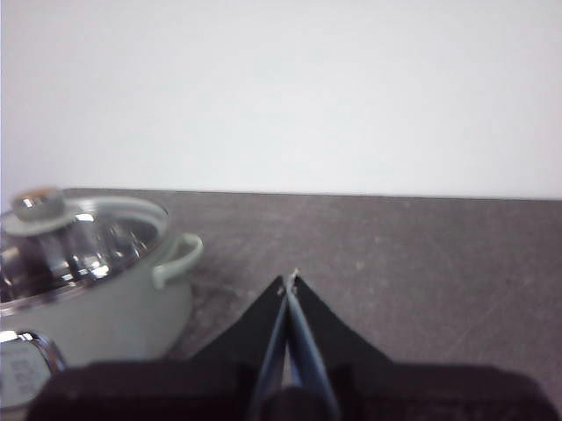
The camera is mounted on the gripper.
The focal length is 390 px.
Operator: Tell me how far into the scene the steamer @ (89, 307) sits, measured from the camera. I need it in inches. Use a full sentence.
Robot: The camera sees the steamer @ (89, 307) at a depth of 13.1 in.
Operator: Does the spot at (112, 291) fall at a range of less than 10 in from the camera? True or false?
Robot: false
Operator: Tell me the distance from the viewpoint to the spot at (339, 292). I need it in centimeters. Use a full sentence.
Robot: The range from the camera to the spot at (339, 292) is 51.4 cm.
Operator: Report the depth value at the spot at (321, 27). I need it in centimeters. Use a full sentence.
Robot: Along the camera's viewing axis, the spot at (321, 27) is 70.8 cm out.
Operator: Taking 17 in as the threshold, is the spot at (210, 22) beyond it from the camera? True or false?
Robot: true
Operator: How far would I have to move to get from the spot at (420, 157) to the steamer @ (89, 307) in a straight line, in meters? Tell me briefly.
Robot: Straight-line distance, the spot at (420, 157) to the steamer @ (89, 307): 0.620 m.
